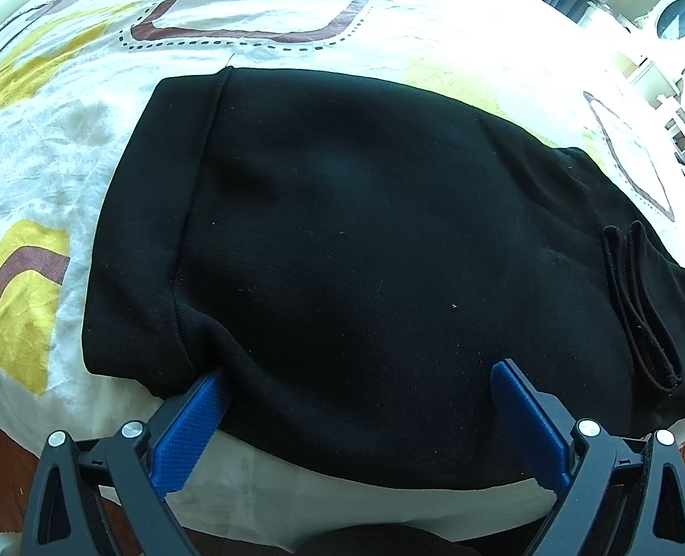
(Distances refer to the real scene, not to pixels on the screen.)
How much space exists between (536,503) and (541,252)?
151mm

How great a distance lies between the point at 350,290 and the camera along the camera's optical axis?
0.361 feet

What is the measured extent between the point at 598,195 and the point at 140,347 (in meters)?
0.30

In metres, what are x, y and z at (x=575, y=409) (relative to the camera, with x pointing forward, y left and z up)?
(0.113, -0.112, -0.065)

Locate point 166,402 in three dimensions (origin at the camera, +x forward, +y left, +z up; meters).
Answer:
(0.081, 0.055, -0.038)

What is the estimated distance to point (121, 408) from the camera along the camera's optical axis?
94 mm

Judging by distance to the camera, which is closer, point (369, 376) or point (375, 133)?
point (369, 376)

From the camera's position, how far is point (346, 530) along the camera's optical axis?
0.11 m

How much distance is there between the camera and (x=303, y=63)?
7.25 inches

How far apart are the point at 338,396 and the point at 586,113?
18.62 inches

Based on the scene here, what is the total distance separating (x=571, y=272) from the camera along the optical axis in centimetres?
14.4

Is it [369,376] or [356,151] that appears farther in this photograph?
[356,151]

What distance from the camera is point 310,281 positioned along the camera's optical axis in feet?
0.36

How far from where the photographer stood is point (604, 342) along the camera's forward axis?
0.425ft

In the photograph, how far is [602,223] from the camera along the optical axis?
0.17 metres

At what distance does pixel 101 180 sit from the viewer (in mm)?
121

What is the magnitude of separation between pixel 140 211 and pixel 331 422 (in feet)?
0.34

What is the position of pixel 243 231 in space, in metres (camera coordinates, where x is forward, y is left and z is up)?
(0.112, 0.037, 0.017)

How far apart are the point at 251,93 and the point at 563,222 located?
7.54 inches

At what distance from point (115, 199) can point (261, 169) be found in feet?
0.21

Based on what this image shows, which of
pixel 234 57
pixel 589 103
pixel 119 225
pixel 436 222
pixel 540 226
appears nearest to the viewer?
pixel 119 225

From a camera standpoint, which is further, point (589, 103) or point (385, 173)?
point (589, 103)

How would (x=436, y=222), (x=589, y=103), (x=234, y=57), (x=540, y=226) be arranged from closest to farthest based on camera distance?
(x=436, y=222)
(x=540, y=226)
(x=234, y=57)
(x=589, y=103)
